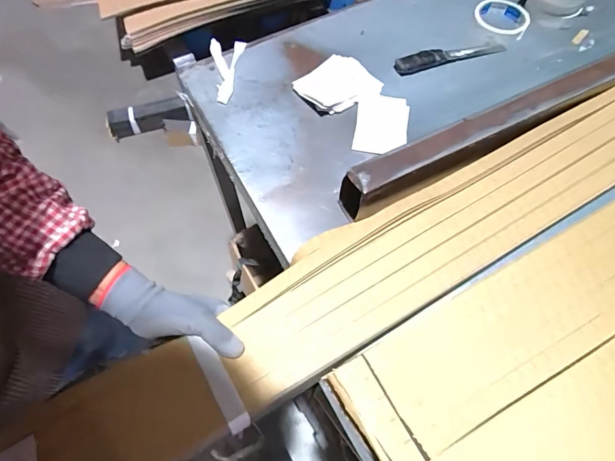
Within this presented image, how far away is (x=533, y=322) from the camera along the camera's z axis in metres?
0.374

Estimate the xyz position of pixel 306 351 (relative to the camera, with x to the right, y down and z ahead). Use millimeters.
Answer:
(-2, 120, 363)

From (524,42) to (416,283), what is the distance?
21.81 inches

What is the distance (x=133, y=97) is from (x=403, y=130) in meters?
1.575

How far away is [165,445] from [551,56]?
820mm

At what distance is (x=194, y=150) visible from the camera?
62.37 inches

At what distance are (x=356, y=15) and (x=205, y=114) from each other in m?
0.357

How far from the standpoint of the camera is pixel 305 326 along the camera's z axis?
1.229 ft

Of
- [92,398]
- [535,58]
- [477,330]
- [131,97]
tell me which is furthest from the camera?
[131,97]

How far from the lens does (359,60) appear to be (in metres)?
0.642

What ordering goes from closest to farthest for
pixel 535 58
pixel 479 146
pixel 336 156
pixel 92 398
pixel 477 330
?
pixel 92 398 < pixel 477 330 < pixel 479 146 < pixel 336 156 < pixel 535 58

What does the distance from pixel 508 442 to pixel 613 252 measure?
231mm

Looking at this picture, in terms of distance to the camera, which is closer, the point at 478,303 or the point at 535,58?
the point at 478,303

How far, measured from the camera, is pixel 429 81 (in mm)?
630

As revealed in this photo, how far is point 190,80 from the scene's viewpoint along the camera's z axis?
61.5cm

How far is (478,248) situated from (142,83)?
5.991 feet

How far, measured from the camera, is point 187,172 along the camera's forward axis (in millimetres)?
1607

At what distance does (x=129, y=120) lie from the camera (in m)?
1.542

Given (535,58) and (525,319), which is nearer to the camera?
(525,319)

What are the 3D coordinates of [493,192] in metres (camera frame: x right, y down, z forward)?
(0.224, -0.045, 0.456)

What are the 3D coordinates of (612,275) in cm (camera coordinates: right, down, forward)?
(31.0, 4.6, 39.2)

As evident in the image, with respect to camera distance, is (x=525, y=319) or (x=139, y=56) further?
(x=139, y=56)

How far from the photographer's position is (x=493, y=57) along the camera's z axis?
657mm
